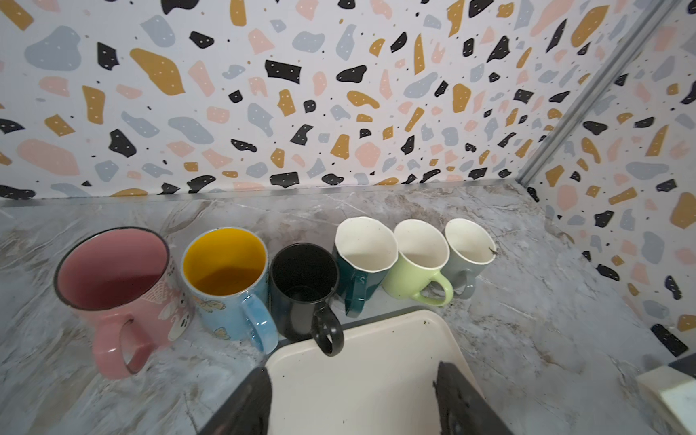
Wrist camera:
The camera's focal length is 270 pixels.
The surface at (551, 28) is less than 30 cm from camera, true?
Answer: No.
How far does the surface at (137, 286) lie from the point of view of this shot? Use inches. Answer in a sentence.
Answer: The surface at (137, 286) sits 12.6 in from the camera.
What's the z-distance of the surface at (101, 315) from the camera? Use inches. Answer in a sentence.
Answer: The distance between the lens and the surface at (101, 315) is 9.3 in.
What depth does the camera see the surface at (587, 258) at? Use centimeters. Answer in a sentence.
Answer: From where the picture was taken, the surface at (587, 258) is about 64.9 cm away.
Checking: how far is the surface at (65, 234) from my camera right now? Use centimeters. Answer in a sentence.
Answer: Relative to the camera, the surface at (65, 234) sits at a depth of 39.7 cm.
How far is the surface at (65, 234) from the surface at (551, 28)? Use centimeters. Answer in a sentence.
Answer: The direct distance between the surface at (65, 234) and the surface at (551, 28) works out to 84.6 cm.
